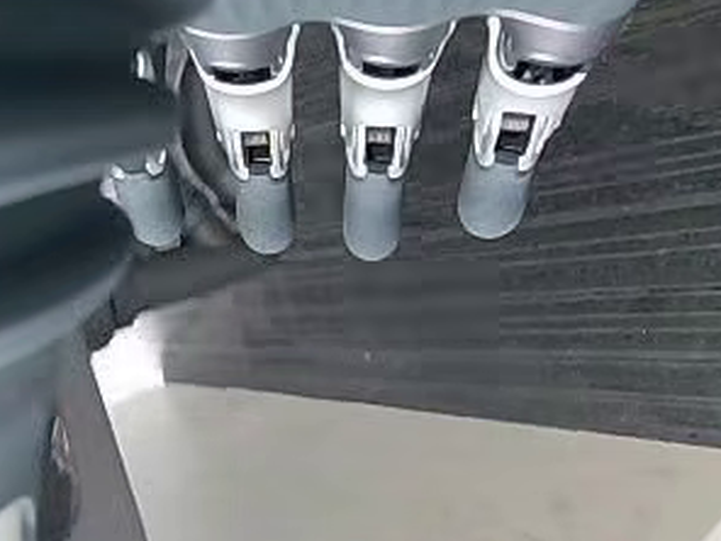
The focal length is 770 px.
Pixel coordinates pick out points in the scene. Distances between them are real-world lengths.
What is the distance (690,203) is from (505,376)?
0.959ft

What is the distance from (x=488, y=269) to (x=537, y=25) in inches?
30.07

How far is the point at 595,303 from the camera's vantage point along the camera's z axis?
80.5cm

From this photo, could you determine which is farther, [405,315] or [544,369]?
[405,315]

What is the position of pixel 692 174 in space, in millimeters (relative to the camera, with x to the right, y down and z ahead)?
(288, -81, 707)

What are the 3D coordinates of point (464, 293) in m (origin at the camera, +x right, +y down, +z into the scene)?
(0.120, 0.030, 0.915)

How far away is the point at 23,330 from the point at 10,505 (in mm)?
19

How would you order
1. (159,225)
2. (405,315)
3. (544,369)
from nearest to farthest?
1. (159,225)
2. (544,369)
3. (405,315)

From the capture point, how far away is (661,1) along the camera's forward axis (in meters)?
0.686

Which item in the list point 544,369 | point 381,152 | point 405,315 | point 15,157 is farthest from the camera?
point 405,315

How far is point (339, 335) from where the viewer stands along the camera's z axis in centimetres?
108.9

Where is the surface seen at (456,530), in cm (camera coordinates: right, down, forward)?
(8.5, 23.3, 67.7)

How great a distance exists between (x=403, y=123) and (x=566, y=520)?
0.583m

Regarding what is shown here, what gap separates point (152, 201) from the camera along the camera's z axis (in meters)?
0.196

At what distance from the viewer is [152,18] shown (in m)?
0.069

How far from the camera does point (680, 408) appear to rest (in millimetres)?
770

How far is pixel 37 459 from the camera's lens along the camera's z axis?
2.78 inches

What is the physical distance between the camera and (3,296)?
5.9 centimetres

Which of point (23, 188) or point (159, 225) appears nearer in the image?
point (23, 188)

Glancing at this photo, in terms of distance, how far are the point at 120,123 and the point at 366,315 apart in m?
0.978

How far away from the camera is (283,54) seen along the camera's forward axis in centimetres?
14.9

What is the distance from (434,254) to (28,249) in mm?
877
